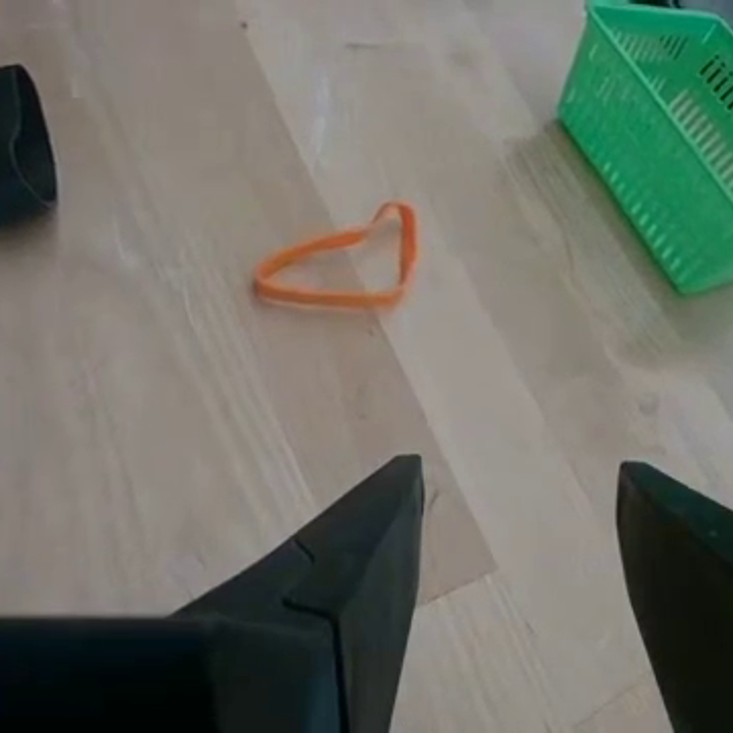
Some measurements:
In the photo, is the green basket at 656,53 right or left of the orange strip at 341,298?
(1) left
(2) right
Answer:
2
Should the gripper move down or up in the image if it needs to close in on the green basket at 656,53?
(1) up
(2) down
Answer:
1
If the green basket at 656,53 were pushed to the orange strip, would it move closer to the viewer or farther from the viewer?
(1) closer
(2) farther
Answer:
1
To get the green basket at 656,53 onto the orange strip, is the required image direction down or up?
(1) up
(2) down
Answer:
2
